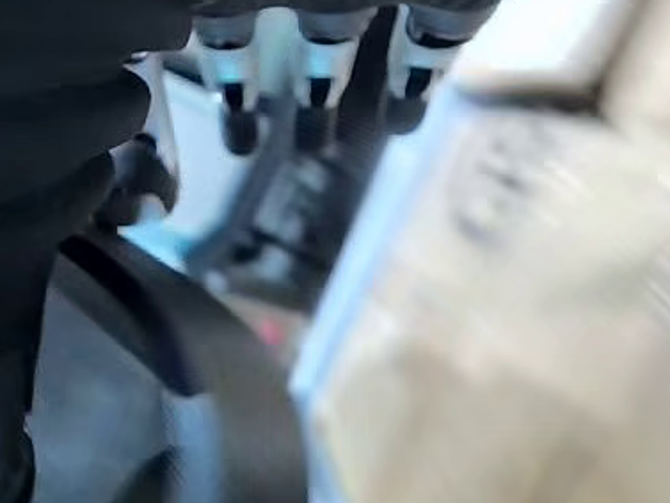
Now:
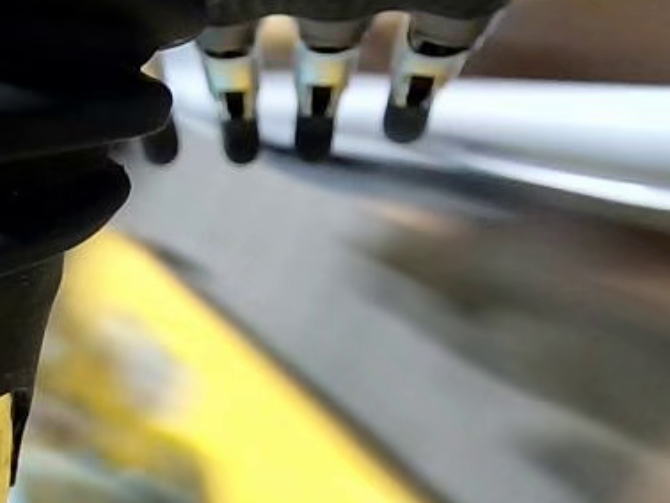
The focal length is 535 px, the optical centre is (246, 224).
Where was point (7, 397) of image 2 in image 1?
on the gripper
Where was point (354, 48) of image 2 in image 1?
on the gripper
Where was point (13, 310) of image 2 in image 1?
on the gripper
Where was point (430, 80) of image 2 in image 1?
on the gripper
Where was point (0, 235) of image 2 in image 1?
on the gripper
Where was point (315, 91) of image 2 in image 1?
on the gripper
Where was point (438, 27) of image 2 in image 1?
on the gripper
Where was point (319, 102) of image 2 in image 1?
on the gripper
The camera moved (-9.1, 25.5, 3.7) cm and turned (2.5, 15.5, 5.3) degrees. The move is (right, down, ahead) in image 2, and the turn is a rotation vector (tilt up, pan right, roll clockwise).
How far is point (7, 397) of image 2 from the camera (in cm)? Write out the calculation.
In image 1: it moves with the camera, so can't triangulate
Depth by eye ≈ 8.0 cm
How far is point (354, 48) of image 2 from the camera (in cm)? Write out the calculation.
In image 1: it moves with the camera, so can't triangulate
Depth by eye ≈ 13.7 cm
